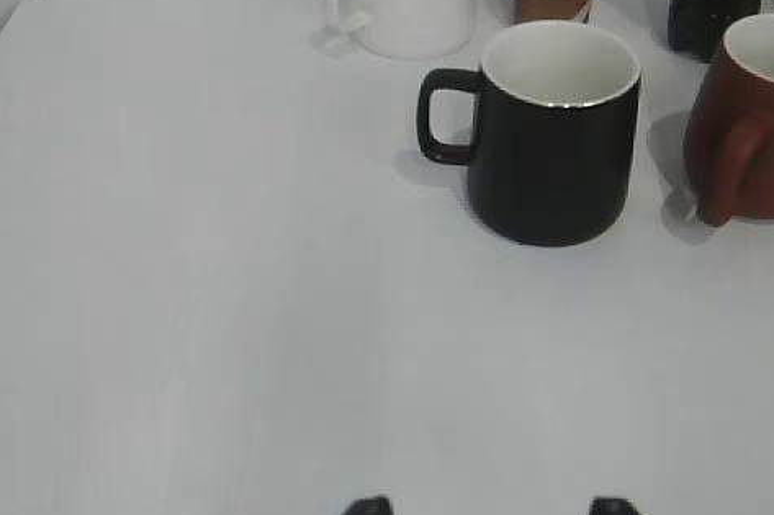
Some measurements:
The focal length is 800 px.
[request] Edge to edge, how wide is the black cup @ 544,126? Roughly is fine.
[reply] It's about 116mm across.
